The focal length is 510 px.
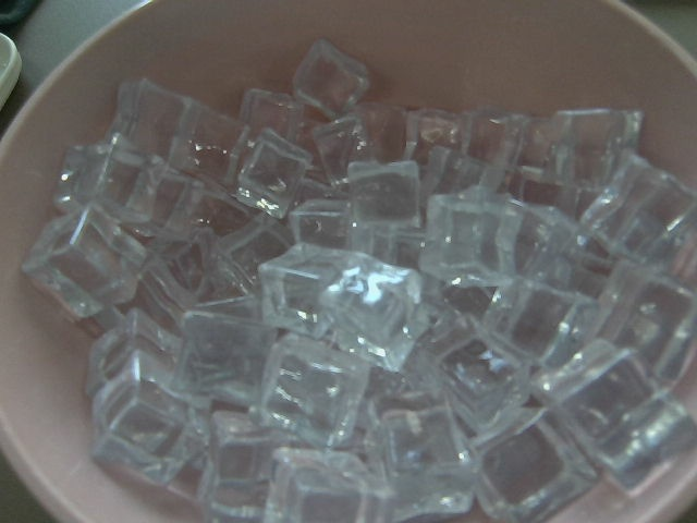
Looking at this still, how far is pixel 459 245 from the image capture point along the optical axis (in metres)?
0.15

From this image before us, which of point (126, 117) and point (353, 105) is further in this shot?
point (353, 105)

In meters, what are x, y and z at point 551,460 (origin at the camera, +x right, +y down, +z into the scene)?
(0.050, 0.049, 0.126)

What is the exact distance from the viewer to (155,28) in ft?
0.58

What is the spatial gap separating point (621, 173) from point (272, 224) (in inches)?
4.64

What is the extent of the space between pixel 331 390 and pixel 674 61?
0.434 ft

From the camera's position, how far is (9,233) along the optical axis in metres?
0.14

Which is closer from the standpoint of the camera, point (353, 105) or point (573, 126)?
point (573, 126)

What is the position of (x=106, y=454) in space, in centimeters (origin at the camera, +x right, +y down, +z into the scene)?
(-5.9, 4.7, 12.4)

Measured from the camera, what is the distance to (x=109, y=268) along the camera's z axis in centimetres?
15.3

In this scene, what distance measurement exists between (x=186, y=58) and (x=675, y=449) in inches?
7.51

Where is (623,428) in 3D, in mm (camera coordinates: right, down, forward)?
(62, 37, 114)

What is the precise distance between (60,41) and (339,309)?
0.959 ft

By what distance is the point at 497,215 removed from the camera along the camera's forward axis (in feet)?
0.51

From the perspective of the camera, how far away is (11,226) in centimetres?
14.4

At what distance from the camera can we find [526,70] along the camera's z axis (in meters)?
0.19

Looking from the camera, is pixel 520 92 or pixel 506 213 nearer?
pixel 506 213

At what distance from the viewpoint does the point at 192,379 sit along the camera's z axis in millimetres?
137

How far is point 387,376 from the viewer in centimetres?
14.4

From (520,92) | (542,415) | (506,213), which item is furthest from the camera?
(520,92)

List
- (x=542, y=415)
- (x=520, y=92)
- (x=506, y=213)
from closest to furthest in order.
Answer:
1. (x=542, y=415)
2. (x=506, y=213)
3. (x=520, y=92)

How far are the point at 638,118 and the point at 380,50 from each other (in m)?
0.10

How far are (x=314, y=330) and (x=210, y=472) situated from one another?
0.153 ft
